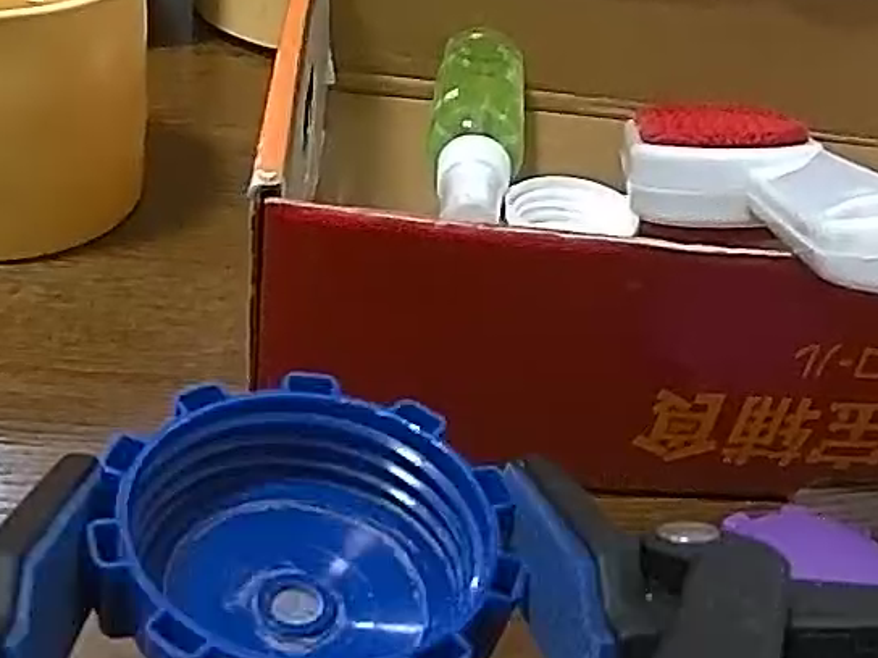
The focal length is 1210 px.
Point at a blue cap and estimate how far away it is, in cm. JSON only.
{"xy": [302, 563], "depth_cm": 14.6}
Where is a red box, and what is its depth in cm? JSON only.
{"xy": [660, 366], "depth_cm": 24.6}
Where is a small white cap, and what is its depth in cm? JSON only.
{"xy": [473, 170], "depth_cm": 35.5}
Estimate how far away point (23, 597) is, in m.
0.105
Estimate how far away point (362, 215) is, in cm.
23.5
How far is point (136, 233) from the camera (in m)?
0.361
